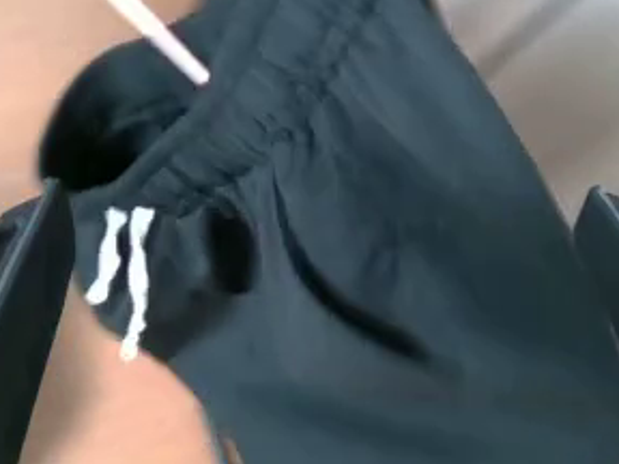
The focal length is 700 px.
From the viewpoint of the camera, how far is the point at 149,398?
131.5 centimetres

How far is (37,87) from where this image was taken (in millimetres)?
1429

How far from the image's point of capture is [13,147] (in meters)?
1.36

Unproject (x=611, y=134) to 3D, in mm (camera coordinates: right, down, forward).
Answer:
(361, -116, 844)

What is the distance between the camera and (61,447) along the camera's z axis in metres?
1.23

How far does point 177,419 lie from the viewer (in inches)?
52.08

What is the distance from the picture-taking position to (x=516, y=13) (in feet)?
2.89

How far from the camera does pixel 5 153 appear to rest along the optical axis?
53.35 inches

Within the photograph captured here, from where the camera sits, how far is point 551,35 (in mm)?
850

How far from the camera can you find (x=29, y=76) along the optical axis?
142.7cm

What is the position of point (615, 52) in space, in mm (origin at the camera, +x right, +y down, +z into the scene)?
(351, -205, 810)

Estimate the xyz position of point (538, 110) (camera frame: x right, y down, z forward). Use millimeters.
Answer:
(304, -161, 938)
